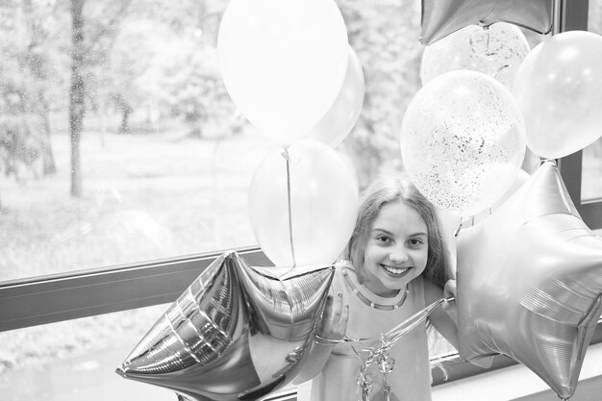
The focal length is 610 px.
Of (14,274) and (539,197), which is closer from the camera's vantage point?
(539,197)

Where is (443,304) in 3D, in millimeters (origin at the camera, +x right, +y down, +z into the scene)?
(282, 205, 1204)

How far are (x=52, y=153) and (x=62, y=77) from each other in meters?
0.17

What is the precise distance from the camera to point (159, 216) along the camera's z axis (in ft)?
4.99

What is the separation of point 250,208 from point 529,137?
0.52 m

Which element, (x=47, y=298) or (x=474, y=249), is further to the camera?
(x=47, y=298)

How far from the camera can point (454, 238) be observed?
1.22 metres

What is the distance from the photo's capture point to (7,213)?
1360 mm

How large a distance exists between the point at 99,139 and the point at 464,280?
886 millimetres

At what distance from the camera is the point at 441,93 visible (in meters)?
0.99

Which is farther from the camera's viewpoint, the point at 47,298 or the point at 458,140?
the point at 47,298

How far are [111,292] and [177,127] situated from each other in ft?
1.41

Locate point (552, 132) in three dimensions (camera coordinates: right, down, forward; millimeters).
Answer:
(446, -121, 1080)

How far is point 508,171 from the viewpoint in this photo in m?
1.00

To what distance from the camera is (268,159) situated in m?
1.09

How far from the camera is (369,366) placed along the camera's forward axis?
115cm

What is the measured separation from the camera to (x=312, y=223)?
103cm

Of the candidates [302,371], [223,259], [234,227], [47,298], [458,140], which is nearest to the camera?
[223,259]

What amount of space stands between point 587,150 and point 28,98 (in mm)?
1752

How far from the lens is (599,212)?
2100 mm

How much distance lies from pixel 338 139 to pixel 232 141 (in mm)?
457

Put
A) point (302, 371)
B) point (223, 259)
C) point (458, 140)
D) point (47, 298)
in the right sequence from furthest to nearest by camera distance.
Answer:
1. point (47, 298)
2. point (302, 371)
3. point (458, 140)
4. point (223, 259)

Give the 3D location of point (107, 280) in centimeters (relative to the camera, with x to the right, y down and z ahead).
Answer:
(-45, 19, 142)
